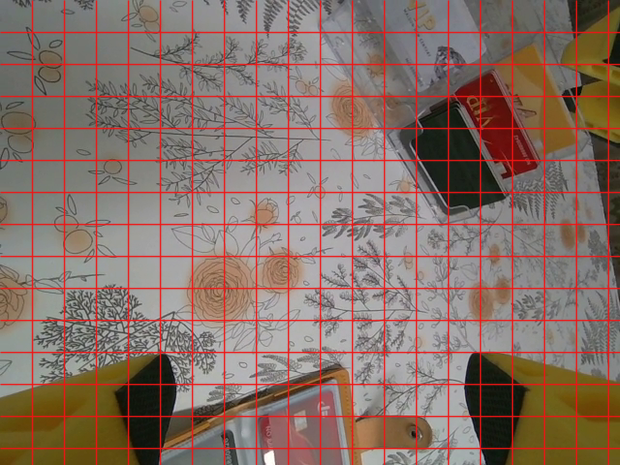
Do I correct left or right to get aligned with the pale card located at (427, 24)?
right
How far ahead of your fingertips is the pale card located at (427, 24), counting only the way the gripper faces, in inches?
9.6 inches
